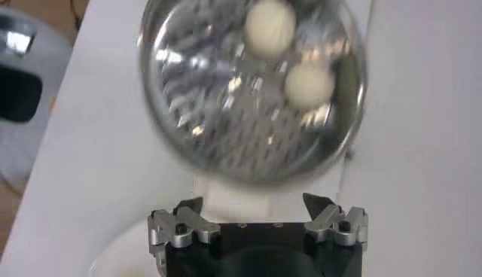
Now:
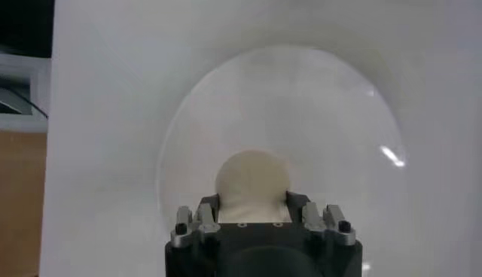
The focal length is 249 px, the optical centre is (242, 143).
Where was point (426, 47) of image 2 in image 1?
[285, 213]
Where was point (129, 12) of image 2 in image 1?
[81, 179]
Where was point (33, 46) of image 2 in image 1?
[3, 112]
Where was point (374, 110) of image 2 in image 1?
hidden
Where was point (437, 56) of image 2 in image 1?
[292, 220]
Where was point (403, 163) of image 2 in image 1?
out of view
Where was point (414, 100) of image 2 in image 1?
hidden
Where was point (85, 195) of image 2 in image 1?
out of view
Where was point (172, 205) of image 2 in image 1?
out of view
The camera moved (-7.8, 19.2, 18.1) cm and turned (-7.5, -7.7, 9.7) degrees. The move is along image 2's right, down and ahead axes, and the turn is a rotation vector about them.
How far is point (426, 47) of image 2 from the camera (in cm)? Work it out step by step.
Same point in image 1: (285, 213)
Lens distortion: small
Corrected for the turn = (285, 213) rotated by (7.5, 7.7, -9.7) degrees = (327, 170)
Parallax in y = 170 - 47 = 123 px
Pixels from centre = 170 - 143 = 27 px
Depth = (focal length * move down - pixels from centre * move ahead) / parallax = (249 * 19.2 - 27 * 18.1) / 123 = (4780.8 - 488.7) / 123 = 4292.1 / 123 = 34.9 cm
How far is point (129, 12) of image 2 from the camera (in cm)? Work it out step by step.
Same point in image 1: (81, 179)
Lens distortion: small
Corrected for the turn = (81, 179) rotated by (7.5, 7.7, -9.7) degrees = (132, 166)
Parallax in y = 166 - 12 = 154 px
Pixels from centre = 166 - 143 = 23 px
Depth = (focal length * move down - pixels from centre * move ahead) / parallax = (249 * 19.2 - 23 * 18.1) / 154 = (4780.8 - 416.3) / 154 = 4364.5 / 154 = 28.3 cm
